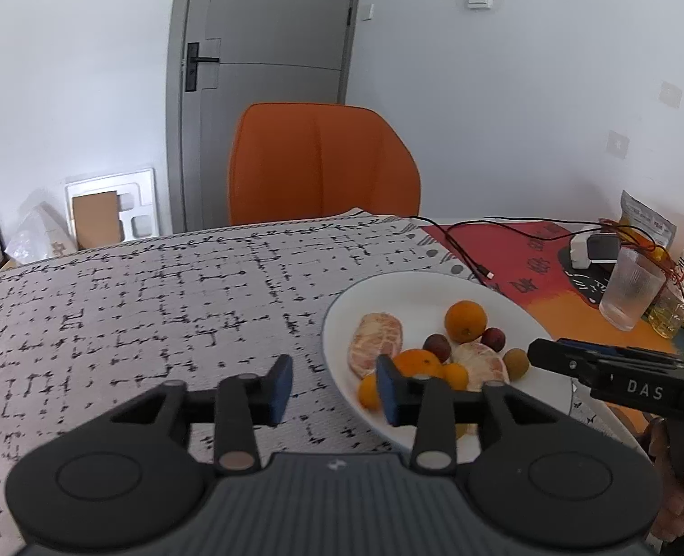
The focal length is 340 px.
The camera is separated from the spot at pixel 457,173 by 41in.
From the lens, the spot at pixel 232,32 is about 45in away.
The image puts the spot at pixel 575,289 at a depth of 17in.
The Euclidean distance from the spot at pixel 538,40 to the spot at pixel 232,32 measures 49in.
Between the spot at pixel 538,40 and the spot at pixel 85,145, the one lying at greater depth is the spot at pixel 85,145.
